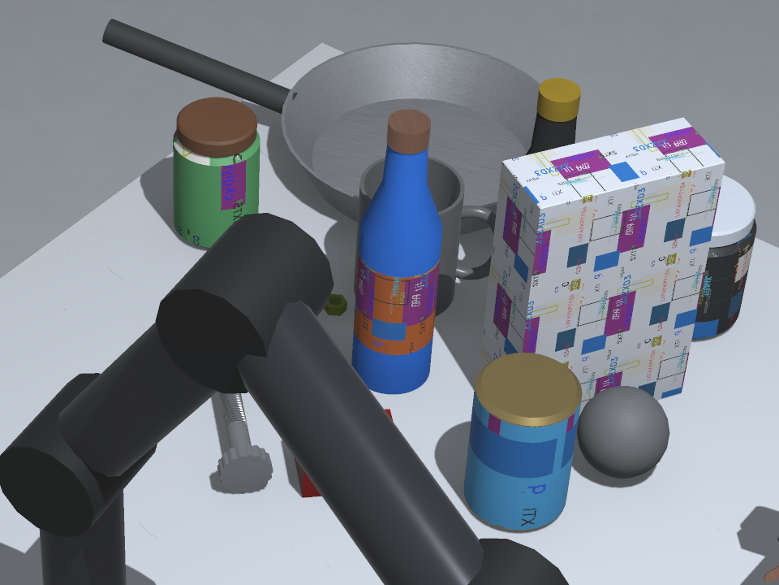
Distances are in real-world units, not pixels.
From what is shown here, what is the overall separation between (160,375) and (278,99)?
70.2 centimetres

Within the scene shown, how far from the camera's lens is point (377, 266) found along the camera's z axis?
5.320ft

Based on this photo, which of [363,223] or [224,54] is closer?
[363,223]

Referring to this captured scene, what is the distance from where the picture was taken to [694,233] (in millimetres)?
1606

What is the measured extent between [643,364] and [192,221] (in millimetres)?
382

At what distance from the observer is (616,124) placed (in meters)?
3.438

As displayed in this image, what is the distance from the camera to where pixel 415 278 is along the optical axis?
64.00 inches

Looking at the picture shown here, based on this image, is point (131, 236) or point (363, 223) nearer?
point (363, 223)

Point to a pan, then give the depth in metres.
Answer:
(361, 101), 1.969 metres

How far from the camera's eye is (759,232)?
3.255 meters

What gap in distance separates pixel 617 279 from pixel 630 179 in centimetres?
8.5

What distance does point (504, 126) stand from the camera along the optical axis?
195.9cm

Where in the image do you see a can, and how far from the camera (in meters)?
(522, 440), 1.534 meters

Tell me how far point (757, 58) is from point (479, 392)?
7.104 ft

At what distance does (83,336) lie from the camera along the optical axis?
1.727 metres

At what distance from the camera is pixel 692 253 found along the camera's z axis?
5.311 feet

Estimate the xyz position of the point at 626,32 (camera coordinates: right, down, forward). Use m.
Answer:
(0.381, -0.419, 3.634)

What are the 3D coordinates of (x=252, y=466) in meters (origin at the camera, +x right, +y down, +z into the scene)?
(-0.097, 0.123, 1.593)
